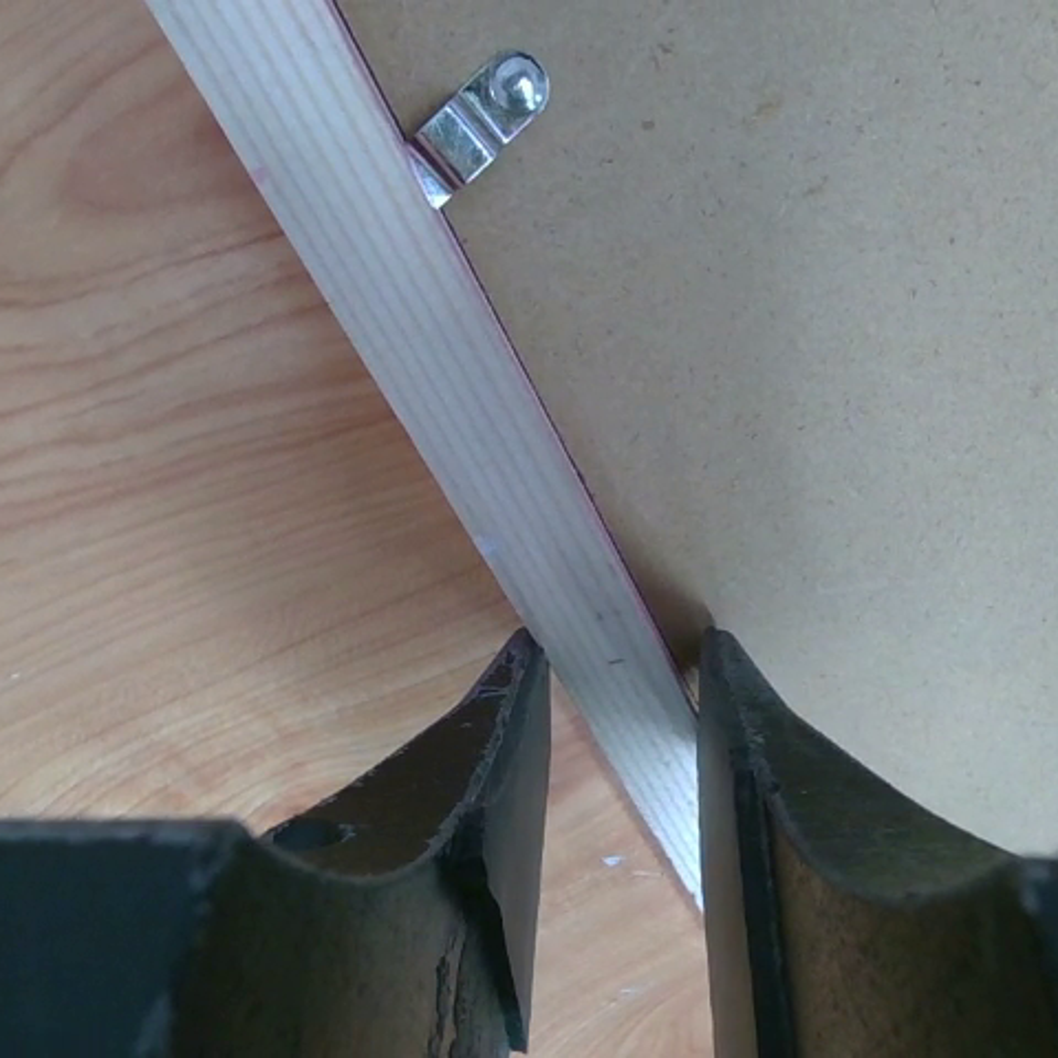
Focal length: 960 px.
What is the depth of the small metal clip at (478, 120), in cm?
11.1
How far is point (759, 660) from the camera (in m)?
0.155
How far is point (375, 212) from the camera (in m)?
0.110
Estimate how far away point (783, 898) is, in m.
0.070
